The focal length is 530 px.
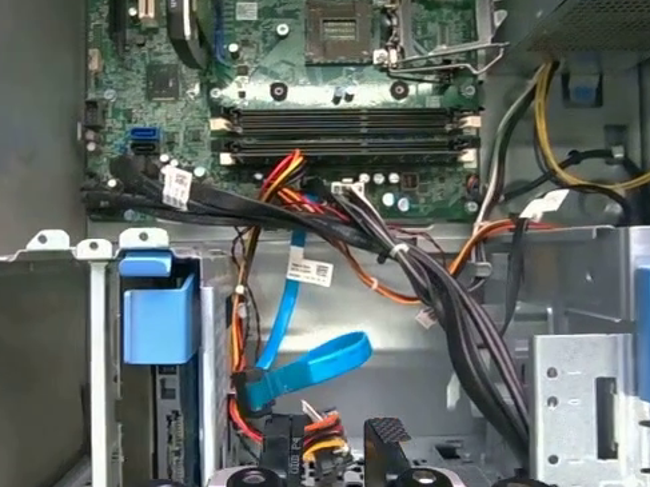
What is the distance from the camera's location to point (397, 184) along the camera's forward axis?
0.327 meters

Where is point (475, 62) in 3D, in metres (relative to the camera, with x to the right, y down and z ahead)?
(0.089, -0.108, 0.318)

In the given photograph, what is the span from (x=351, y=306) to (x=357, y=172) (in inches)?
3.37

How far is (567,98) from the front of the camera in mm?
346

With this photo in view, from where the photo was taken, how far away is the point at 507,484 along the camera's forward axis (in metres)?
0.114

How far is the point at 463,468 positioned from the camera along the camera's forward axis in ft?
1.052

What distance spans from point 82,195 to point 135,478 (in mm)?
171

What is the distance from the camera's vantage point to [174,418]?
0.189 meters

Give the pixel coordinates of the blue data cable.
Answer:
[300, 366]

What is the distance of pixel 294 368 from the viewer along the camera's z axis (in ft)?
0.759

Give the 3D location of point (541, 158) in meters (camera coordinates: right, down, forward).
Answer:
(0.125, -0.050, 0.314)

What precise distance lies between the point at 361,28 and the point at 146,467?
27.1 centimetres

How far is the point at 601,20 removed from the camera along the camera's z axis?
0.267m

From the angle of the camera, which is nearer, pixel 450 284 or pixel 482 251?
pixel 450 284

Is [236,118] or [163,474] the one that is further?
[236,118]

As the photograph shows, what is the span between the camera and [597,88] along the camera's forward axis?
1.139 feet

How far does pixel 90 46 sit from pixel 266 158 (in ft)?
0.454
